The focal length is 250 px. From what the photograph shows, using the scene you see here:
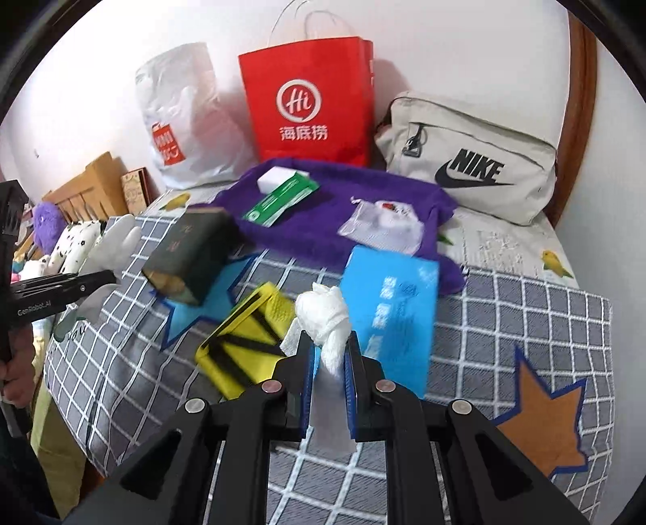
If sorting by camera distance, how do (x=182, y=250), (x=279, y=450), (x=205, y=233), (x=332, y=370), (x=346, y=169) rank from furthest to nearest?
(x=346, y=169)
(x=205, y=233)
(x=182, y=250)
(x=279, y=450)
(x=332, y=370)

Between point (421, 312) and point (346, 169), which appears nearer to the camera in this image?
point (421, 312)

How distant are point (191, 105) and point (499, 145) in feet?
1.801

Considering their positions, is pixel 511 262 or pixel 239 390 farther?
pixel 511 262

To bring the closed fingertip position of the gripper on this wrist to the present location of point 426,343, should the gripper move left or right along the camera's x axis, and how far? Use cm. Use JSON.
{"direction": "right", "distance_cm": 7.1}

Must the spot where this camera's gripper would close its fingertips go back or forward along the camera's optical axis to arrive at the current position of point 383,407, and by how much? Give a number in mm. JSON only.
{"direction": "back", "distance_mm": 60}

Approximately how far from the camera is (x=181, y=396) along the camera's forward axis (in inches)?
7.80

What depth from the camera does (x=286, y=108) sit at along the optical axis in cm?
37.7

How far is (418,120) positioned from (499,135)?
0.148m

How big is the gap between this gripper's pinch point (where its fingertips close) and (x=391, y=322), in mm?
70

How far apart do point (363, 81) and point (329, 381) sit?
0.430 m

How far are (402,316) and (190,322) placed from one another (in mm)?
235

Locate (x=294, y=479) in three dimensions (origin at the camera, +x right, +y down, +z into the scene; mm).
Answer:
(-27, 169, 152)

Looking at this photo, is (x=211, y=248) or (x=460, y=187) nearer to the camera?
(x=211, y=248)

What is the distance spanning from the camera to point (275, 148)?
0.452 meters

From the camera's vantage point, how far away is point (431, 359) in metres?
0.214

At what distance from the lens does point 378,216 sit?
1.140 ft

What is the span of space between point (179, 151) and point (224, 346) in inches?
16.57

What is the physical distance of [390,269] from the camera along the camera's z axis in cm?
21.7

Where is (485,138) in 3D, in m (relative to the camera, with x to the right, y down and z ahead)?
(0.260, -0.225, 0.305)

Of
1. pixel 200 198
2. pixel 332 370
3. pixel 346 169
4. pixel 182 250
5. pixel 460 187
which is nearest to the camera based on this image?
pixel 332 370

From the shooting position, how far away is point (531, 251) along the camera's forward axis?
0.997ft

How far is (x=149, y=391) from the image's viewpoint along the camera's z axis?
19.9 cm

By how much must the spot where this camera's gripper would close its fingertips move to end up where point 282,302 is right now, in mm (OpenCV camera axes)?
(-42, -12, 91)

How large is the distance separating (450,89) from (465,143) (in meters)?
0.184

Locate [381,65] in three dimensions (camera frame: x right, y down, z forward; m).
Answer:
(0.110, -0.429, 0.367)

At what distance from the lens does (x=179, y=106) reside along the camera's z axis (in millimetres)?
324
